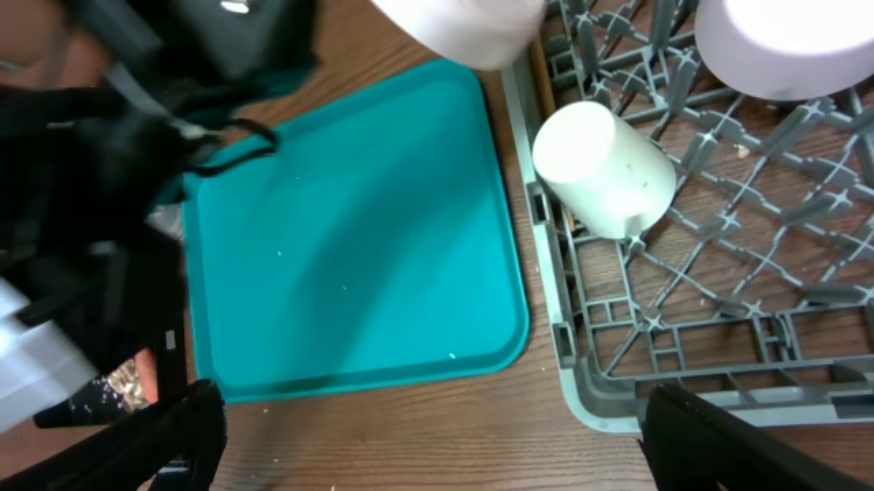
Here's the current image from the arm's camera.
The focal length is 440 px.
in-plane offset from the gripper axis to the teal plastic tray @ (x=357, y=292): left: 8.2 centimeters; down: 16.8 centimeters
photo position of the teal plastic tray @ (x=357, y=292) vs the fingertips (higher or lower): higher
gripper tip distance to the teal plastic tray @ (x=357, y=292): 37.8 centimeters
